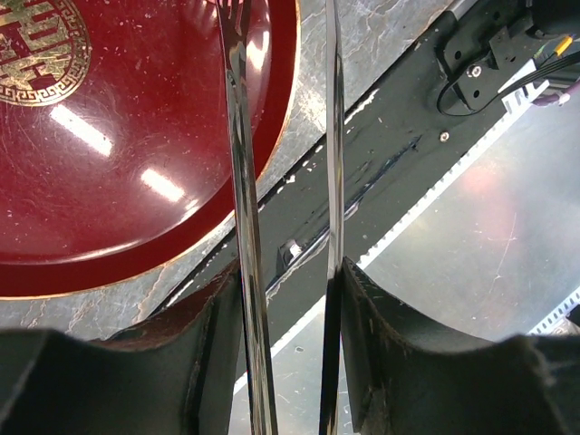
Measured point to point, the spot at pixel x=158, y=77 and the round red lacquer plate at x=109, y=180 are 7 cm apart.
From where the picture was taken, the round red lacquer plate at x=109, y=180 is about 23 cm away.
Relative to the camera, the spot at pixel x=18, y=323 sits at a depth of 26 cm.
